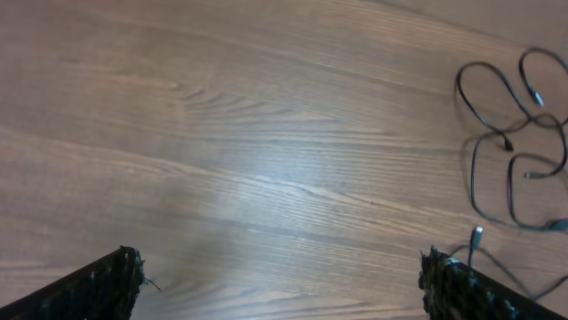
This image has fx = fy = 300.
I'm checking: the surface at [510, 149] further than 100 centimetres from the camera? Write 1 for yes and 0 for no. 0
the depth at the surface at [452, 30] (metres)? 0.587 metres.
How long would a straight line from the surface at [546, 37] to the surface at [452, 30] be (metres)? 0.237 metres.
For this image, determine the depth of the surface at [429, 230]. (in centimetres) 50.4 centimetres.
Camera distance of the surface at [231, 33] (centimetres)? 49.3 centimetres.
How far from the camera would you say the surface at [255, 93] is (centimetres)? 48.3 centimetres.
